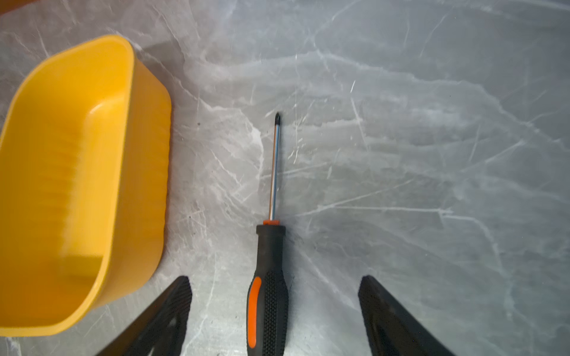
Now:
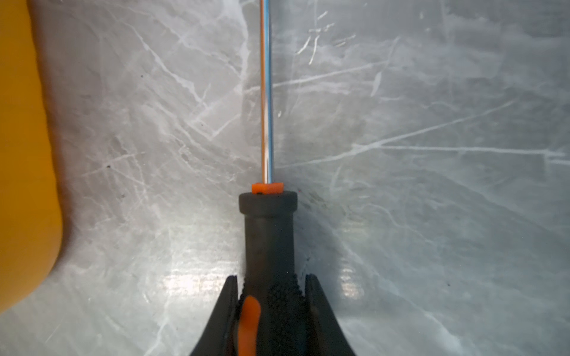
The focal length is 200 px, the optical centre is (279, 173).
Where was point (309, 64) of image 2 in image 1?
[293, 163]
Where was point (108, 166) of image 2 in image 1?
[189, 217]
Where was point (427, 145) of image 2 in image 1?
[362, 206]
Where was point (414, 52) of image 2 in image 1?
[349, 155]
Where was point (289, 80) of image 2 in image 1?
[283, 171]
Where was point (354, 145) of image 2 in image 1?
[318, 206]
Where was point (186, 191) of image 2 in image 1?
[226, 231]
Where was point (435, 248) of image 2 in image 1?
[375, 273]
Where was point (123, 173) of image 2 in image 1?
[196, 220]
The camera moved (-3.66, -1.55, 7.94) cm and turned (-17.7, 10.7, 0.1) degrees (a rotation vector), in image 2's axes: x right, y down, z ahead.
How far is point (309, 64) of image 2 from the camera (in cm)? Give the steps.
In image 1: (293, 163)
Lens distortion: small, but non-square pixels can throw off triangulation
Depth by eye ≈ 10.0 cm
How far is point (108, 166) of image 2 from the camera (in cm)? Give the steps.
In image 1: (189, 217)
Lens distortion: small
Without the rotation = (189, 217) rotated by (17.7, -10.7, -0.1) degrees = (142, 156)
Shift in x = 142 - 108 = 34 px
Pixels from centre = 142 - 279 = -137 px
Depth = (focal length × move right - pixels from centre × move ahead) / shift = (200 × (-3.66) - (-137) × 7.94) / 34 = (-732 - (-1087.78)) / 34 = 355.78 / 34 = 10.5 cm
